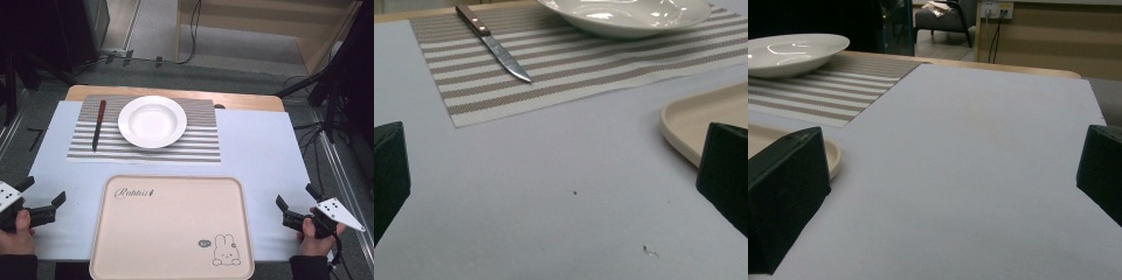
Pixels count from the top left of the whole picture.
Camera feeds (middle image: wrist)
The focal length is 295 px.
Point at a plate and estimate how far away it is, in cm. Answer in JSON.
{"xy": [620, 3], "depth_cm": 41.3}
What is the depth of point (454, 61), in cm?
28.9
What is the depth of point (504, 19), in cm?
38.5
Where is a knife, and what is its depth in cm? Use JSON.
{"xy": [493, 41], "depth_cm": 31.8}
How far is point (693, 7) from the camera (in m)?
0.349
